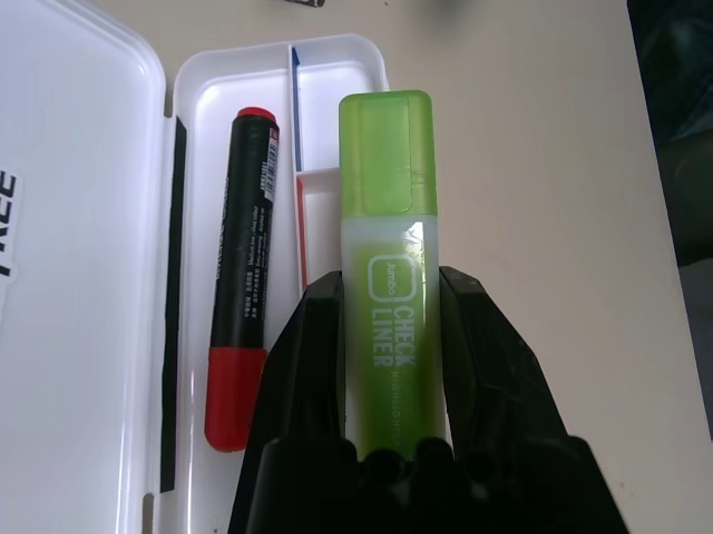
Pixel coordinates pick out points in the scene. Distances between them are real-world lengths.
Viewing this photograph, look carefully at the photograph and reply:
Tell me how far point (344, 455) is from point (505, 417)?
0.029m

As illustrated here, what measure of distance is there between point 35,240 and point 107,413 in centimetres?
5.7

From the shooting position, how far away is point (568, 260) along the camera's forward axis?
0.165 metres

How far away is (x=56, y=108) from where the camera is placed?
0.143m

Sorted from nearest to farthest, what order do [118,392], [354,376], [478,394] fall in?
1. [478,394]
2. [354,376]
3. [118,392]

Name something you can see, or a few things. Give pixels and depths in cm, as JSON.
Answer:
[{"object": "red-and-black marker", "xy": [243, 246], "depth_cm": 15.4}, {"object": "flat light-green highlighter", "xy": [390, 273], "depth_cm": 10.9}, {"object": "green highlighter", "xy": [390, 146], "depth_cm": 11.2}]

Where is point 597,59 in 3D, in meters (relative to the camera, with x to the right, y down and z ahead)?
(0.105, -0.093, 0.192)

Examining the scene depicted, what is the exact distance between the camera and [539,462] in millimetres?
61

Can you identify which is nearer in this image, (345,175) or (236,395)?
(345,175)

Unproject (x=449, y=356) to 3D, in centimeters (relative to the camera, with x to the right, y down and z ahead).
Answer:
(2.1, 2.0, 10.2)

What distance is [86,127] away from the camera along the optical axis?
0.150m

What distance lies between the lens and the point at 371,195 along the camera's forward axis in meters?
0.111

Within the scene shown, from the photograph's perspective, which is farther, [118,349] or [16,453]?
[118,349]

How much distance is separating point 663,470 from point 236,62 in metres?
0.222

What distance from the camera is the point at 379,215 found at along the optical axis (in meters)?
0.110

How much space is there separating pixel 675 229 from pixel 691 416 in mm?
221

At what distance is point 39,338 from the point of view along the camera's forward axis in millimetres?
125

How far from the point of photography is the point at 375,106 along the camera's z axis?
113 mm
